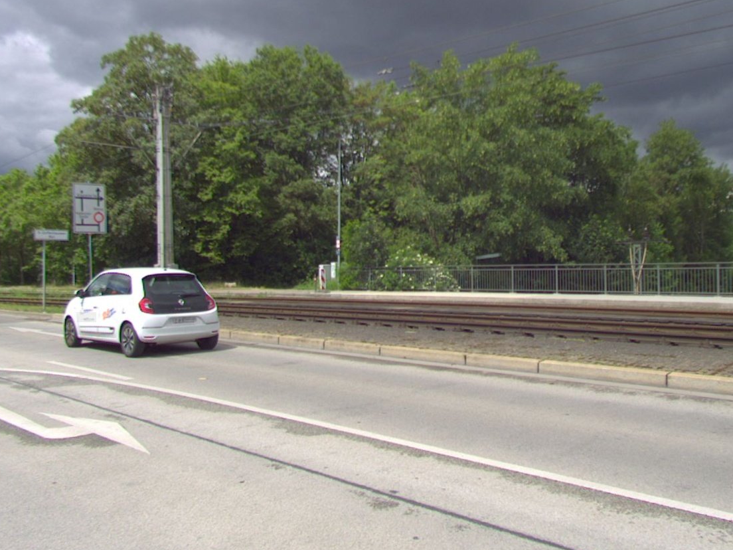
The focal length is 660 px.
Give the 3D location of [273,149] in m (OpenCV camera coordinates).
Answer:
(-6.61, -8.72, 48.03)

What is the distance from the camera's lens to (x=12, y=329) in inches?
751

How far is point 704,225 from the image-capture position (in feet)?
212

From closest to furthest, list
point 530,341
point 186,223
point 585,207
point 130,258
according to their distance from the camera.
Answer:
point 530,341 < point 585,207 < point 186,223 < point 130,258

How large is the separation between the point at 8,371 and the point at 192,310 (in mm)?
2840

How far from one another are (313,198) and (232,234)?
782cm

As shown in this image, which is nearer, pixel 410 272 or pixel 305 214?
pixel 410 272

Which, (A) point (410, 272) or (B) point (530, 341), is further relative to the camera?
(A) point (410, 272)

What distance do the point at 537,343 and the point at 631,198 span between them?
46.0 m

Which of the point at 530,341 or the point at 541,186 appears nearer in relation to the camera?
the point at 530,341

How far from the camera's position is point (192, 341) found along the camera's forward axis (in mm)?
10939

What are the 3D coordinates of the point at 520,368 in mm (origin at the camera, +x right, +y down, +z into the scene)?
(2186, 1292, 9295)

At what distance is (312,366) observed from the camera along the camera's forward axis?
10.5 metres

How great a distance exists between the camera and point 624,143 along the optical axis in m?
40.7

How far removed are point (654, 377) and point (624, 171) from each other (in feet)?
115

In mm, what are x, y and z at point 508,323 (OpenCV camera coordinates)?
(3184, 1043, 14562)

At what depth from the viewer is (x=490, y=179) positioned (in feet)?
108

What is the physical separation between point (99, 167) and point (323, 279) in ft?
69.6

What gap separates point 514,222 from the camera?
30.9 meters

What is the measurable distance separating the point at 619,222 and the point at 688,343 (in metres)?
38.3

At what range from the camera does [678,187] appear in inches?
2280

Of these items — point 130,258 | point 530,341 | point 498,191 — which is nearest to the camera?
point 530,341

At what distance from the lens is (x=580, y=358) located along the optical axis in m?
9.26
